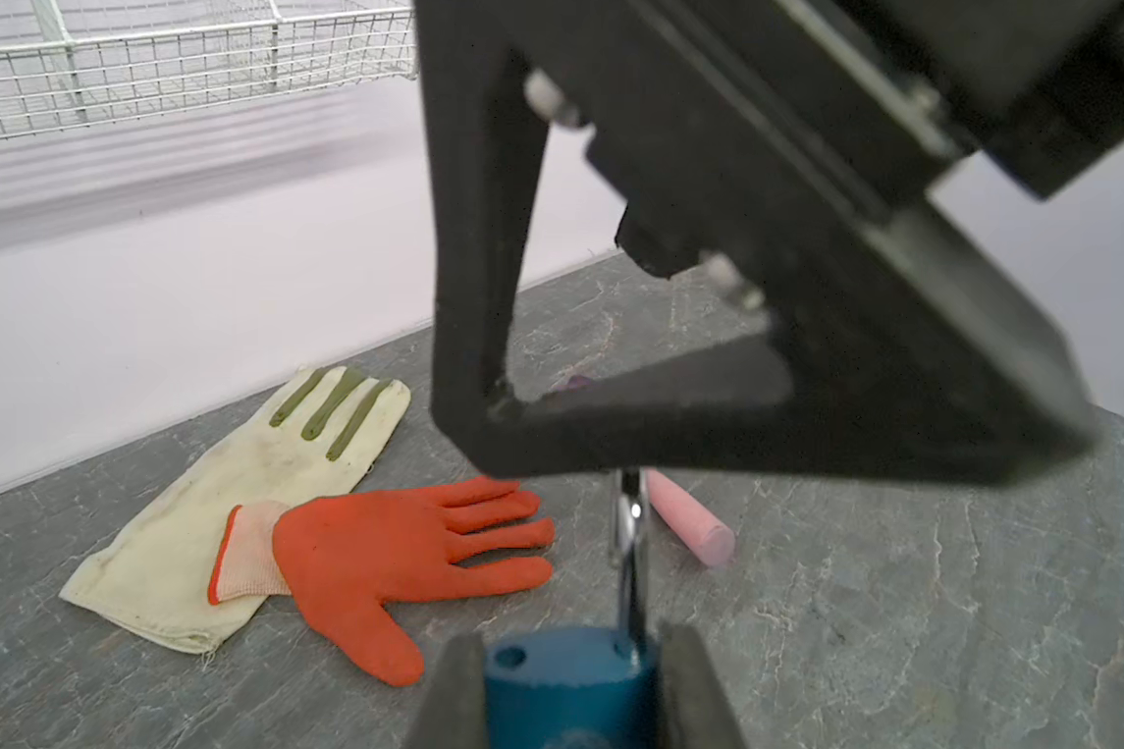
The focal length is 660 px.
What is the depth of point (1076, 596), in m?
0.401
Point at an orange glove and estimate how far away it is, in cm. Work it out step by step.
Location: (365, 549)
Edges: (295, 600), (551, 568)
Size in the image = √((551 - 295)² + (600 - 568)²) = 258 px
Actual size ≈ 15.6 cm
Distance = focal length × actual size / size in the image = 660 × 15.6 / 258 = 39.9 cm
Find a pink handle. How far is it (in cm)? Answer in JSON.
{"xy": [719, 545], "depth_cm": 40.2}
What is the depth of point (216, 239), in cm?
58.2
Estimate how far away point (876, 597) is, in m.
0.405
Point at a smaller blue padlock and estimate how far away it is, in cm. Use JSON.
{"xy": [568, 680], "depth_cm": 8.3}
